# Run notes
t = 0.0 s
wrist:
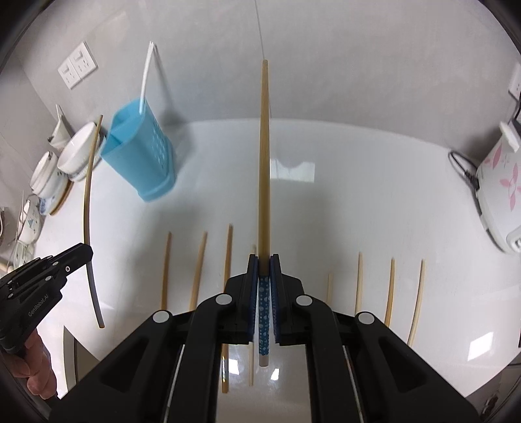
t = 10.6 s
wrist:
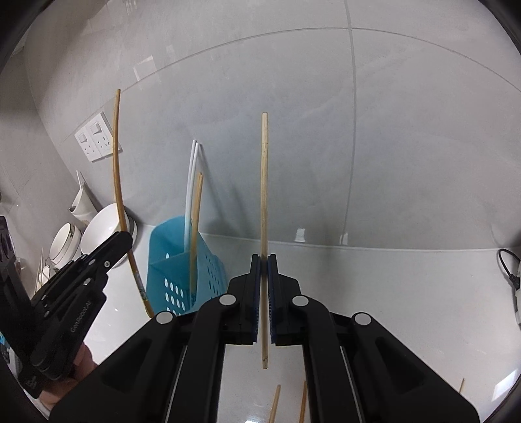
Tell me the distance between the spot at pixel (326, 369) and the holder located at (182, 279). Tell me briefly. Straight line: 28.8 centimeters.
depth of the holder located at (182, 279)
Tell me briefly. It's roughly 28.1 centimeters from the lens.
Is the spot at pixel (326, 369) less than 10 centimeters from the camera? Yes
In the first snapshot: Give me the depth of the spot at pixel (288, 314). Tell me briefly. Looks like 6.9 centimeters.
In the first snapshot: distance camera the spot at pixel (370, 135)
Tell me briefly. Its depth is about 33.9 centimeters.
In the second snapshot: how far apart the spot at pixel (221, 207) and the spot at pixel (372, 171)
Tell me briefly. I get 25.0 centimeters.
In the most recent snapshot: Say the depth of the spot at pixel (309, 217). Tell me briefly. The camera is 30.5 centimeters from the spot at pixel (309, 217).
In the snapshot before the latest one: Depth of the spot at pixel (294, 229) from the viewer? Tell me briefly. About 27.1 centimeters from the camera.
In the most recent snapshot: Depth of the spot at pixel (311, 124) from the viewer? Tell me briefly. Close to 19.6 centimeters.
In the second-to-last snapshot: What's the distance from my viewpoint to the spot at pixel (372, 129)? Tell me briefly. The camera is 34.4 centimeters from the spot at pixel (372, 129).
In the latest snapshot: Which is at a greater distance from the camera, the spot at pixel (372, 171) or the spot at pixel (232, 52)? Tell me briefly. The spot at pixel (372, 171) is the farther one.
